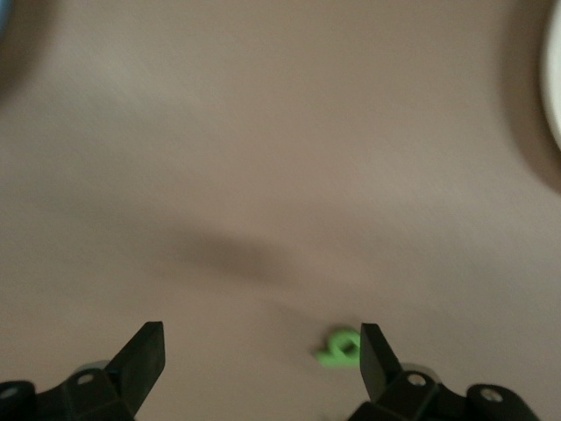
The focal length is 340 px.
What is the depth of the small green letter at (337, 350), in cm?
25.1
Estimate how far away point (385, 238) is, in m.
0.227
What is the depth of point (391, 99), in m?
0.215
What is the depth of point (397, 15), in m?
0.208
